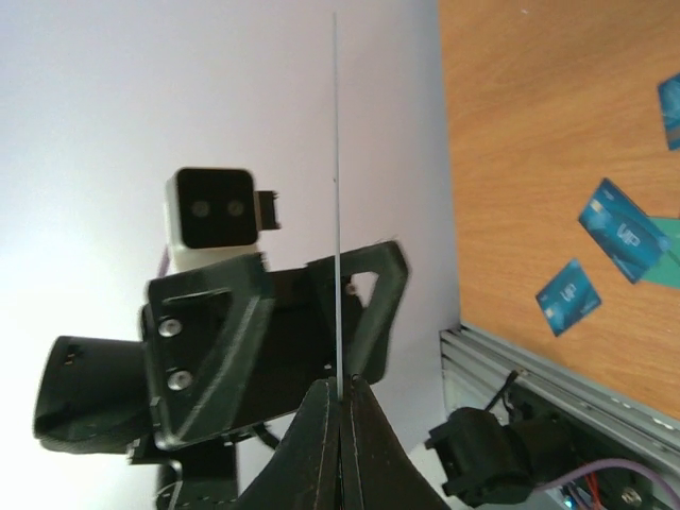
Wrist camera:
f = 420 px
point (342, 214) depth value: 0.701 metres
point (98, 250) distance from viewpoint: 0.617 metres
depth of point (453, 334): 0.746 metres
real distance point (453, 334) to point (309, 185): 0.364 metres
